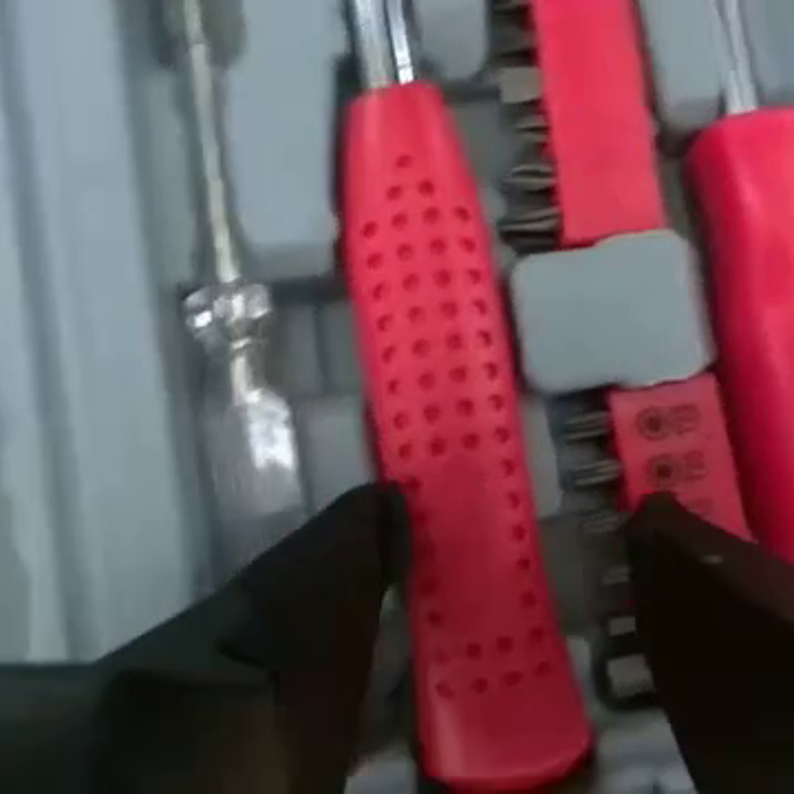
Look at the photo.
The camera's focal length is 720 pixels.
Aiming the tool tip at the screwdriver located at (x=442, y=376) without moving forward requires 1.1 cm left and 2.3 cm up.
